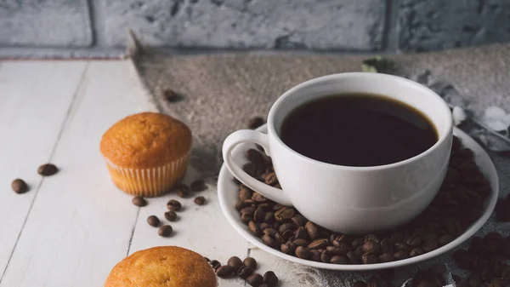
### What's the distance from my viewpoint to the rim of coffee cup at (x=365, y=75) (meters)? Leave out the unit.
0.598

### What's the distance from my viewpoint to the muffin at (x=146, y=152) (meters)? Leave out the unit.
0.628

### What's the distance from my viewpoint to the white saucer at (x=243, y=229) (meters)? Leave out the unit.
0.574

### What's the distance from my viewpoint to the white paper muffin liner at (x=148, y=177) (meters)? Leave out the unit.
0.638

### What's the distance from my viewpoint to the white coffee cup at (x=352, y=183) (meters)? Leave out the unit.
0.539

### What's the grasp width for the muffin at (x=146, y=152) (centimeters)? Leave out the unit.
5.2

